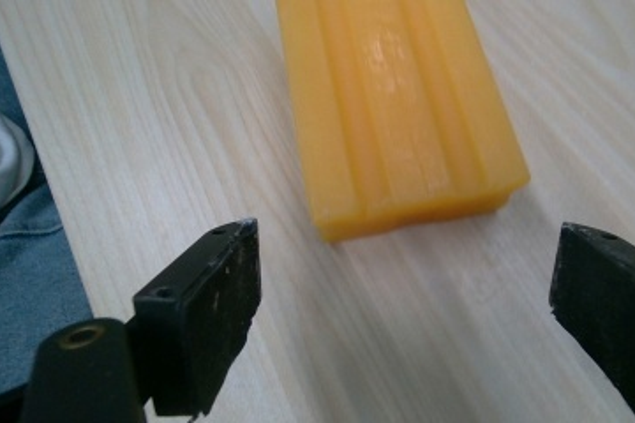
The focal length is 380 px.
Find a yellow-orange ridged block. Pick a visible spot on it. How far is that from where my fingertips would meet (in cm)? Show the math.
Where the fingertips would meet: pixel (398, 233), depth ≈ 11.2 cm
Yellow-orange ridged block: pixel (408, 147), depth ≈ 12.7 cm
Forward = object depth - fingertip depth = 12.7 - 11.2 = 1.5 cm
Right of the fingertips ≈ 0.4 cm
Down from the fingertips ≈ -2.8 cm
Distance = sqrt(forward^2 + right^2 + down^2) = sqrt(1.5^2 + 0.4^2 + (-2.8)^2) = 3.2 cm
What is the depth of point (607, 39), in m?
0.174
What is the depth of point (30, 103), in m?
0.168
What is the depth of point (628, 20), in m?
0.177
